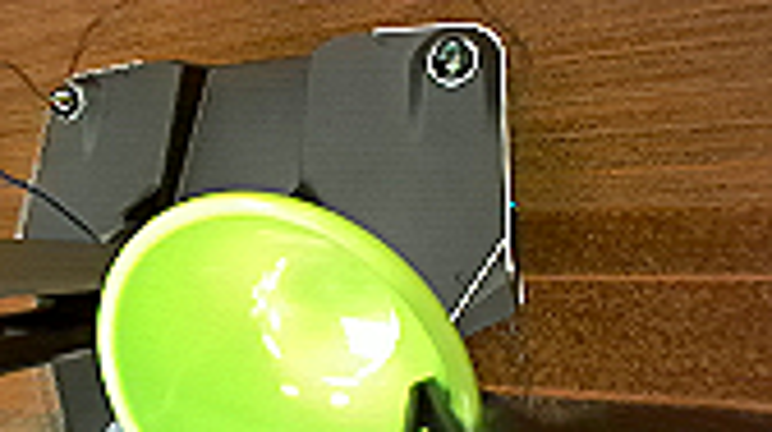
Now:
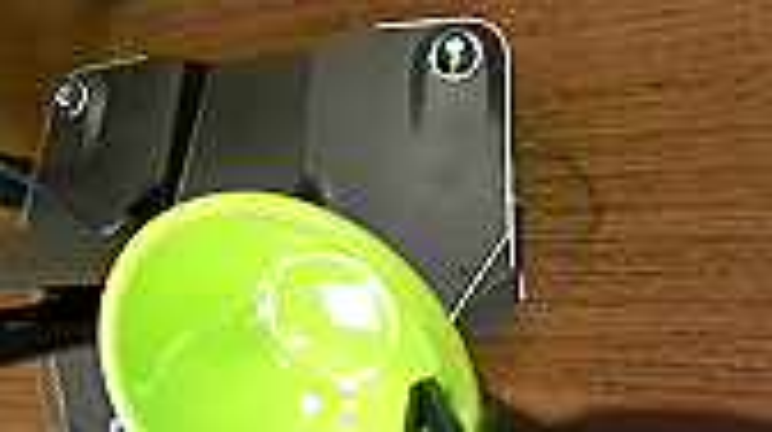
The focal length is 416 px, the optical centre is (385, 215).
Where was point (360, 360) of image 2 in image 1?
moved
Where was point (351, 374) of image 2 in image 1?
moved
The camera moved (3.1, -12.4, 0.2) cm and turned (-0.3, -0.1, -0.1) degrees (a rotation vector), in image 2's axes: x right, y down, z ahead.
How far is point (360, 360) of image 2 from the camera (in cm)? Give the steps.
In image 1: it moved, so can't triangulate
Estimated depth ≈ 16.1 cm
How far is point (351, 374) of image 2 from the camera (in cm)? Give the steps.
In image 1: it moved, so can't triangulate
Estimated depth ≈ 16.0 cm
